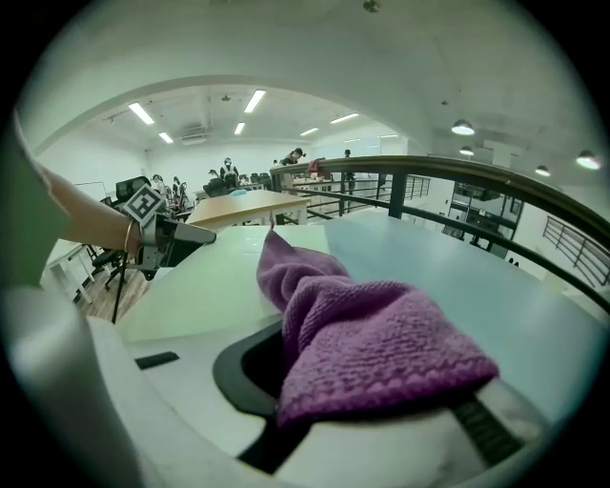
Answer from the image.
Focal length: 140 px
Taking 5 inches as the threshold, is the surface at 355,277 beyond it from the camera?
Yes
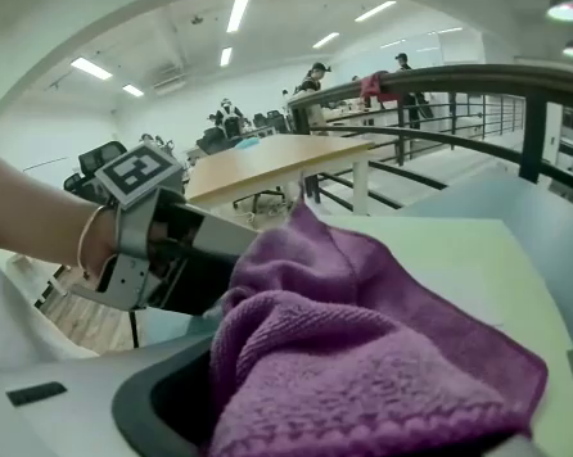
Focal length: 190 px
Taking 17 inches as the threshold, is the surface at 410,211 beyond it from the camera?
No
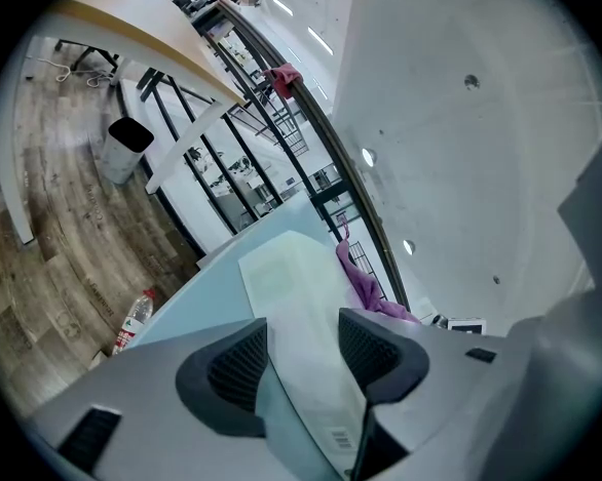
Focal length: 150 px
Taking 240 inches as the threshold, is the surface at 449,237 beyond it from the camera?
No
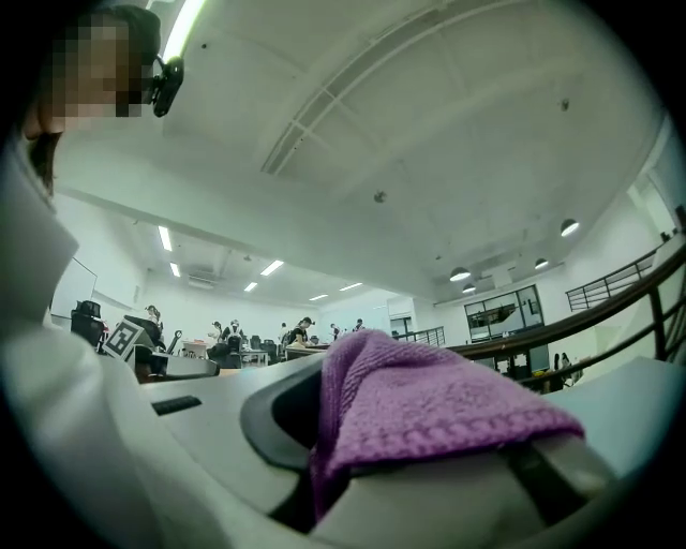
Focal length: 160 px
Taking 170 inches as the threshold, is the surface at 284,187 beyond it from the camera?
No
